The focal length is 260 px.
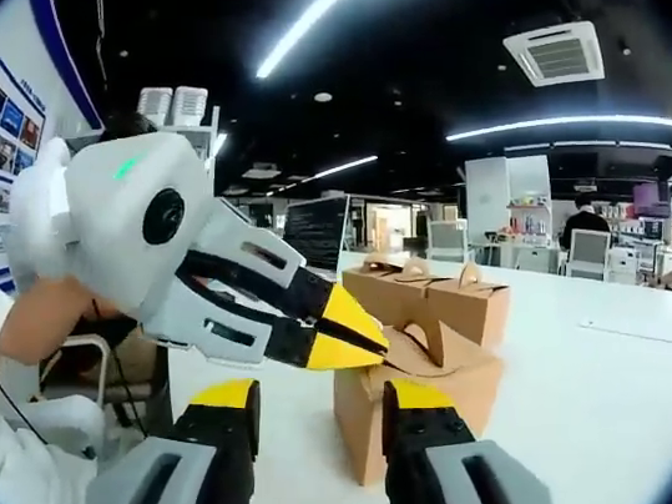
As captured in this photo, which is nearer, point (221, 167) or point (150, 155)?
point (150, 155)

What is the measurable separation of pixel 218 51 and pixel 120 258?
9.731ft

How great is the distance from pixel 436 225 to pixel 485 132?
221.7 centimetres

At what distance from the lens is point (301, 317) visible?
138mm

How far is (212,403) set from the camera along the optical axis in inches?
3.01

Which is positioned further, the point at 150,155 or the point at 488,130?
the point at 488,130

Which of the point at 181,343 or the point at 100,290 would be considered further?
the point at 181,343

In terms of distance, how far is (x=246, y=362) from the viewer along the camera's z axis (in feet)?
0.380

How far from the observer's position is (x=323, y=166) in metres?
5.465

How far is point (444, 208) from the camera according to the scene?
5348mm

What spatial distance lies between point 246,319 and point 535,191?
4.350 meters

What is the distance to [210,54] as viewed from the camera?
1900mm

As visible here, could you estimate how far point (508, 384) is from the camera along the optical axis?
0.219m

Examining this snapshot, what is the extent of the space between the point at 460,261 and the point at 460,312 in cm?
265.3

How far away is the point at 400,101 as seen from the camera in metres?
3.109

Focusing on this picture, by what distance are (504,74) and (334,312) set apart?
132.63 inches

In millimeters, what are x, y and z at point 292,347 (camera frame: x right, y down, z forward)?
(-22, 48, 125)

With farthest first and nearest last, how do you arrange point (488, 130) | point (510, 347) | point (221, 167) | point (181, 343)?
1. point (221, 167)
2. point (488, 130)
3. point (510, 347)
4. point (181, 343)

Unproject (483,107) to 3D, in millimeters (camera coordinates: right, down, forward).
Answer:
(2101, -2035, 2871)

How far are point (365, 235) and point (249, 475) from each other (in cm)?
559.9

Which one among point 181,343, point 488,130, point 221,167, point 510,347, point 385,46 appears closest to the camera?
point 181,343

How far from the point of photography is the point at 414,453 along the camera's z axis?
0.053 m

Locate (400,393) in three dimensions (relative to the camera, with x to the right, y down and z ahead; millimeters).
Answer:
(25, 54, 88)
